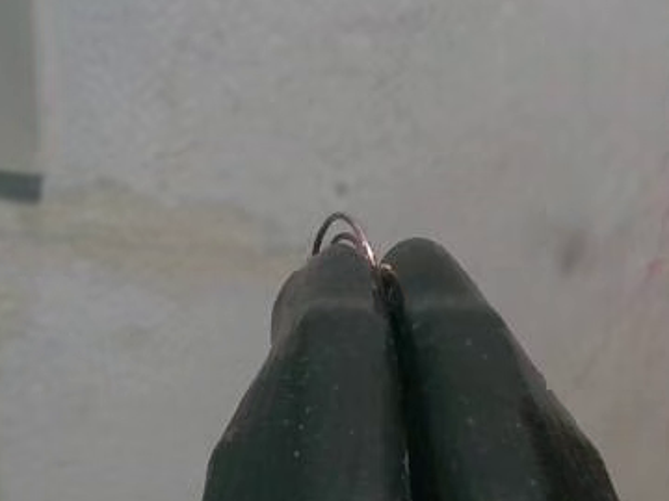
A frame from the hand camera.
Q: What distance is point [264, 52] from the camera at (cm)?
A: approximately 22.4 centimeters
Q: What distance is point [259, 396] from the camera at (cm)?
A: approximately 6.8 centimeters
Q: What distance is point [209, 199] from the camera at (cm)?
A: approximately 24.4 centimeters
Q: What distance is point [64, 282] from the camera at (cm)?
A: approximately 26.1 centimeters
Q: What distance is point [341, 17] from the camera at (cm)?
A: approximately 21.9 centimeters
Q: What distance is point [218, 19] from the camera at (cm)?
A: approximately 22.0 centimeters
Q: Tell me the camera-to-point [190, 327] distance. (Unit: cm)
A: approximately 26.5 centimeters
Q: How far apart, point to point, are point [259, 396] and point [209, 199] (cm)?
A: approximately 18.3 centimeters
